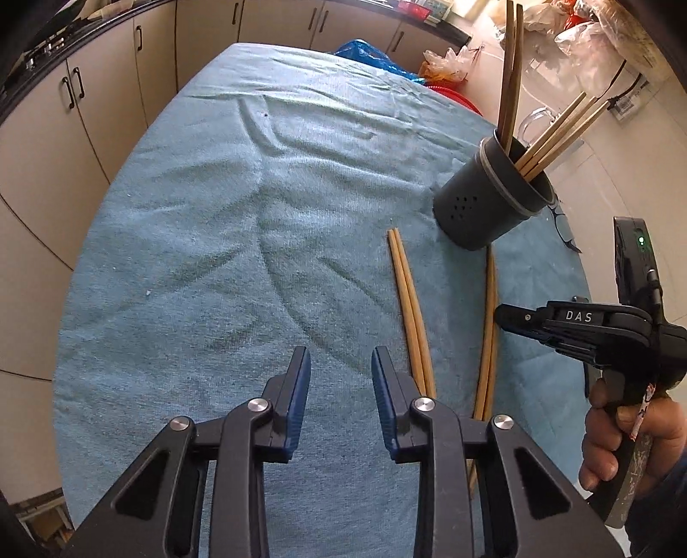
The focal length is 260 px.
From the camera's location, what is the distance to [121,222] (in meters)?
0.142

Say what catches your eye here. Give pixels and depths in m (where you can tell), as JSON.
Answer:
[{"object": "blue cloth", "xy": [214, 223], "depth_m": 0.168}, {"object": "glass mug", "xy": [533, 120]}, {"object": "dark grey holder", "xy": [493, 201], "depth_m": 0.179}]

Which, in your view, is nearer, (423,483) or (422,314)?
(423,483)

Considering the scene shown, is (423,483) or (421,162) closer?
(423,483)

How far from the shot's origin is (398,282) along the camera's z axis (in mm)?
195

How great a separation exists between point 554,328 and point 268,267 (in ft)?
0.723

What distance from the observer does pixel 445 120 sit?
34.5 cm

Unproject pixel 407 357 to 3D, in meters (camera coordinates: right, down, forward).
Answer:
(0.046, 0.051, 0.178)

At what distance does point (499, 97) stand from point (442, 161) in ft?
2.673

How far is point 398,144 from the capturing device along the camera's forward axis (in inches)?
10.63

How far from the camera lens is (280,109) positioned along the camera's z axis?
0.234 meters

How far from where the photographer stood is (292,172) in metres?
0.204

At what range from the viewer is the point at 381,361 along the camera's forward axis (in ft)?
0.338

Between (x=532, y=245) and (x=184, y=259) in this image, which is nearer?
(x=184, y=259)

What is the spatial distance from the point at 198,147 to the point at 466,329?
282 mm

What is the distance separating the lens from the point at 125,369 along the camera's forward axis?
0.114 metres

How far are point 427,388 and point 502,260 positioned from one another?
17.6 cm

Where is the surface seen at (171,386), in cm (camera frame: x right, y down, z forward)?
(-10.0, 5.8, 12.3)
